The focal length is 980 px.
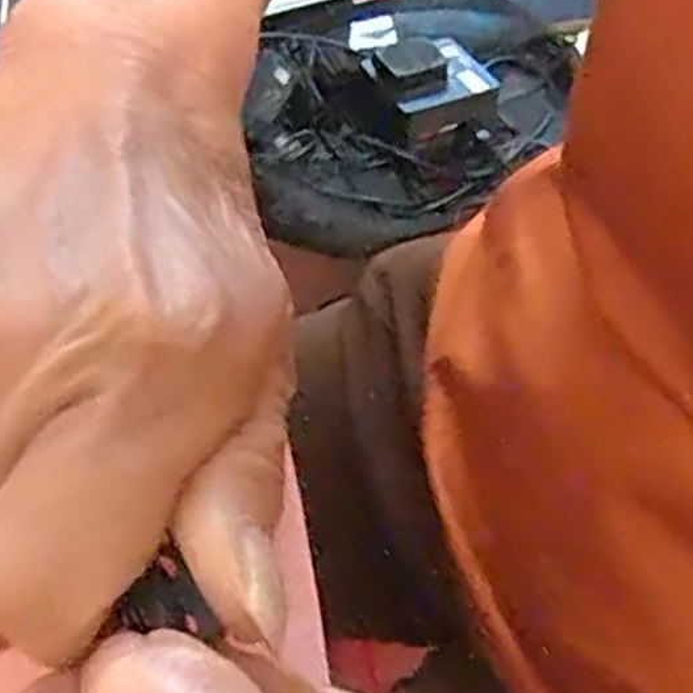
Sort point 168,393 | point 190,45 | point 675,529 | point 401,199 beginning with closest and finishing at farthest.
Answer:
point 168,393
point 190,45
point 675,529
point 401,199

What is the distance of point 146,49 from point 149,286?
0.224 feet

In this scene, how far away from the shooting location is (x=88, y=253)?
16.2cm

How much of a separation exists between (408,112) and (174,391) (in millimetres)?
539

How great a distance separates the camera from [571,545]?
0.340m

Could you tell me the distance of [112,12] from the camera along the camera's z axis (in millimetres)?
206

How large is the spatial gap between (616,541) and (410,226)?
0.349 meters

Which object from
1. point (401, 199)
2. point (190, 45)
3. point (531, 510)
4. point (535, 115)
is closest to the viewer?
point (190, 45)

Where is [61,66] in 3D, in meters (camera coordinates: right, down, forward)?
(-0.058, -0.057, 0.195)

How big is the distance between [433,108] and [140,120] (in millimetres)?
496

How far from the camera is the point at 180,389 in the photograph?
149mm

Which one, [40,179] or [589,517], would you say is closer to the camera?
[40,179]

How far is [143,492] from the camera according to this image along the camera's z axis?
14.4cm

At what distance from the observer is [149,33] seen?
20.1cm

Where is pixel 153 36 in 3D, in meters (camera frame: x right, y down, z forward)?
(-0.040, -0.065, 0.200)

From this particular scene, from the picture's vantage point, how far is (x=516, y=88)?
29.03 inches

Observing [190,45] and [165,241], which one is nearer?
[165,241]

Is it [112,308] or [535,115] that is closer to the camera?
[112,308]

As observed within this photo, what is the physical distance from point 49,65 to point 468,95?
19.83 inches

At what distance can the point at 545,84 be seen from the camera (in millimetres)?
738

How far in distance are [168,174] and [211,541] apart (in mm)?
72

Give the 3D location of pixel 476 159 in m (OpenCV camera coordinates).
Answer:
(0.086, -0.125, 0.659)

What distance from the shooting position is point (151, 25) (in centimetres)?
20.2
